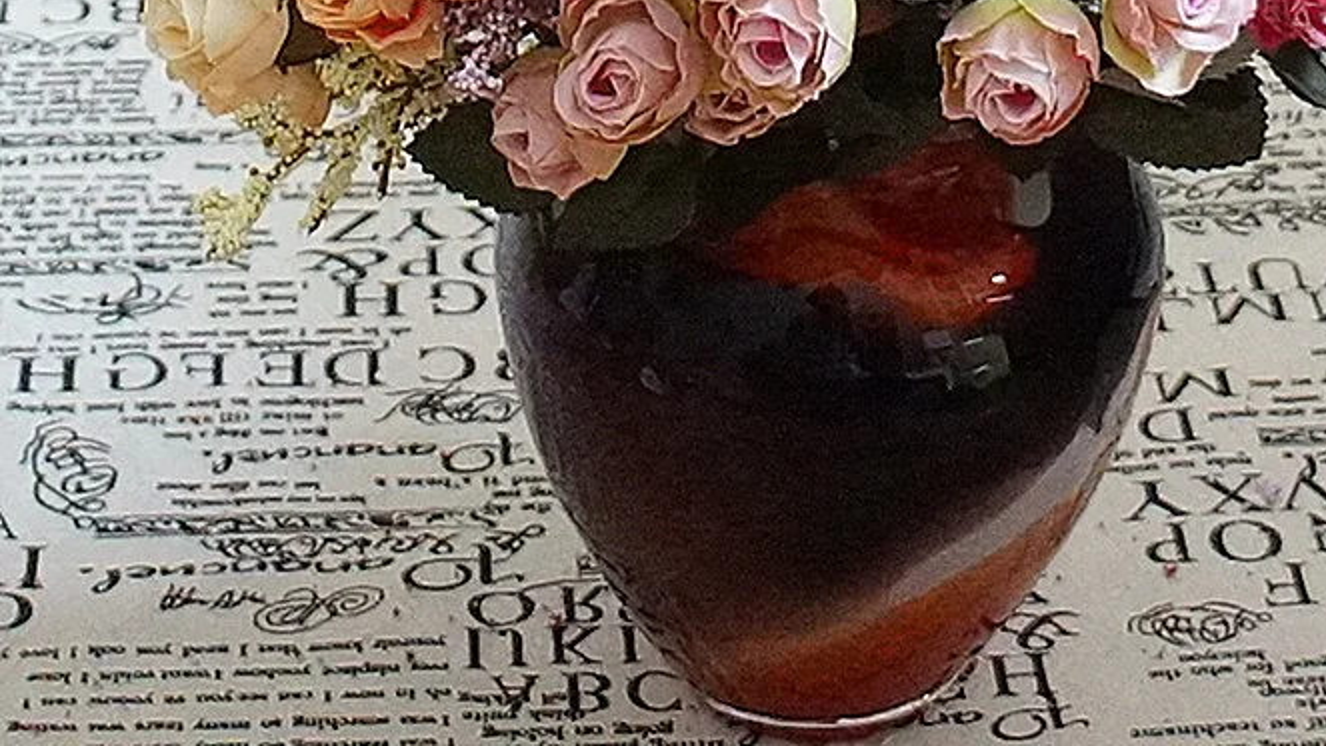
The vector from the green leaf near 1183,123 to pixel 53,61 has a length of 0.479m.
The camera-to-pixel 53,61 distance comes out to 1.235m.
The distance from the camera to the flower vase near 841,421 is 0.890m.
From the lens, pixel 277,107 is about 0.880m away.
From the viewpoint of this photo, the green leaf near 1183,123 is 0.856m away.
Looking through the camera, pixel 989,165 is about 0.887m away.
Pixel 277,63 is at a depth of 0.870m.
